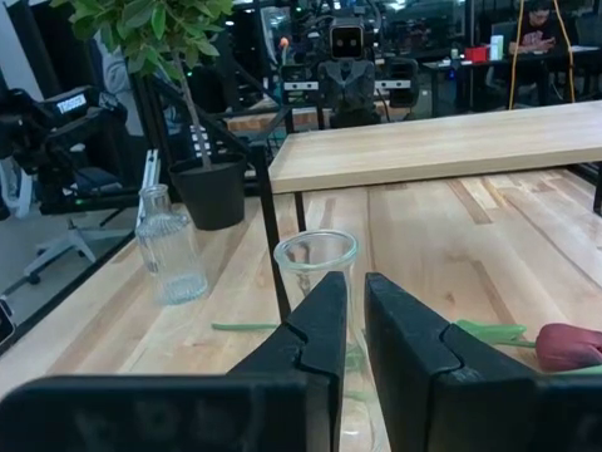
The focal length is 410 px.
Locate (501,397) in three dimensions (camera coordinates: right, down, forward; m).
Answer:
(0.019, 0.016, 0.038)

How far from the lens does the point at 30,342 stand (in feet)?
1.416

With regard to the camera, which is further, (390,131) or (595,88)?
(595,88)

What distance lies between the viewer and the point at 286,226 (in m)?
0.619

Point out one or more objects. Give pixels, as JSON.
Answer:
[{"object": "slim clear vase", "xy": [316, 269]}]

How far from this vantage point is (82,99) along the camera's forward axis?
91.2cm

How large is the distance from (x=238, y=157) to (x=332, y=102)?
0.696ft

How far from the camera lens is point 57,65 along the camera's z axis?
3.384 metres

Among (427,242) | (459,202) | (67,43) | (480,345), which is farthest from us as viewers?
(67,43)

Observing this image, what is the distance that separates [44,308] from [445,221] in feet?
1.688

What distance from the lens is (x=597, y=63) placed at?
3546mm

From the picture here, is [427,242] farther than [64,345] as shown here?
Yes

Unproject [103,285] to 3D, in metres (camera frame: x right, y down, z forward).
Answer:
(-0.248, 0.075, 0.526)

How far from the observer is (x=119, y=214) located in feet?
2.593

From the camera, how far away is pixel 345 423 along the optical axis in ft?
0.928

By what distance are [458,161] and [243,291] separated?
0.269 m

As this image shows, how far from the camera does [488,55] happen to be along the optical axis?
3.500 m

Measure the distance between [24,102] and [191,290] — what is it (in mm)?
548
